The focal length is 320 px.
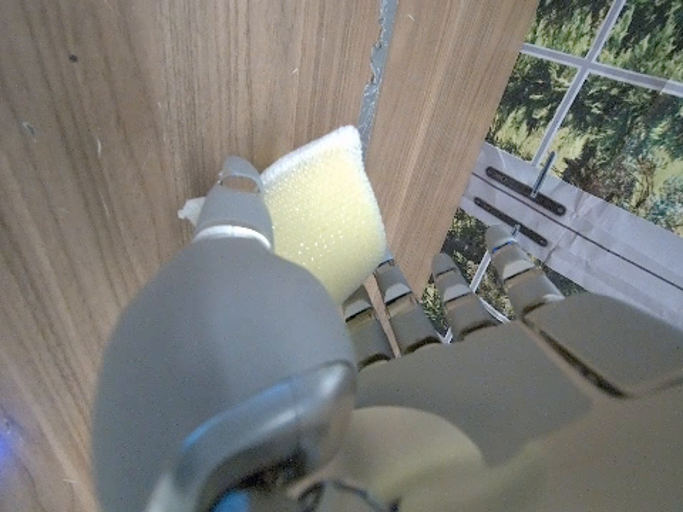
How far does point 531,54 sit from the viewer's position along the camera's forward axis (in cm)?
39.1

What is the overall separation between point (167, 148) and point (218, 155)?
30 millimetres

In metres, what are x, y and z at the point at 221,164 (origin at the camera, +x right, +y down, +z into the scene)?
(-0.078, -0.055, 0.219)

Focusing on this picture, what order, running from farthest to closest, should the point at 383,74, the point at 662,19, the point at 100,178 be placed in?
the point at 662,19 > the point at 383,74 > the point at 100,178

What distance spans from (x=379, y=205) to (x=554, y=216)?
9.65 inches

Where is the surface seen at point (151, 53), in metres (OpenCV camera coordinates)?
(-0.093, -0.092, 0.168)

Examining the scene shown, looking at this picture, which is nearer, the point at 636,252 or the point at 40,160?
the point at 40,160

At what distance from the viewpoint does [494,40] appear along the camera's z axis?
35.2 centimetres

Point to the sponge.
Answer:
(325, 199)

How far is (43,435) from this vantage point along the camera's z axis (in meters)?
0.232

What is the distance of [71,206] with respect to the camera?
17.9 cm

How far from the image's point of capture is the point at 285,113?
23.0 centimetres

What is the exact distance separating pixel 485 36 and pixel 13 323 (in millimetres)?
444

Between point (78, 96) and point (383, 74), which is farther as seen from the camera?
point (383, 74)

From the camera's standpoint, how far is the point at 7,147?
0.504ft

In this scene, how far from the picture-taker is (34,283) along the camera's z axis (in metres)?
0.185

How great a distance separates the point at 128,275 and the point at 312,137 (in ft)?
0.505

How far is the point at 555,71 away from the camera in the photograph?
1.223 feet
